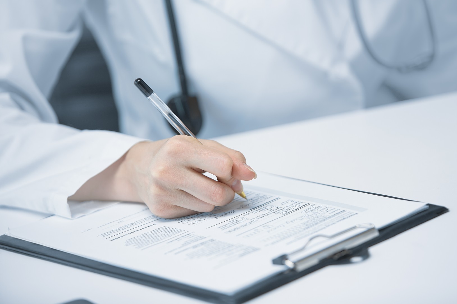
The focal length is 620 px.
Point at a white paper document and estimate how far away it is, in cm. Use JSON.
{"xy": [219, 232], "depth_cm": 41.9}
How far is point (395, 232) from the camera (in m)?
0.396
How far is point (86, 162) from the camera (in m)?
0.539
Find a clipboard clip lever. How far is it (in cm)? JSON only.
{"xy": [329, 247], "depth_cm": 37.0}
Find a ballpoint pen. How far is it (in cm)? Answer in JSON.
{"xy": [167, 112], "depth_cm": 48.4}
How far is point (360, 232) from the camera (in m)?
0.384
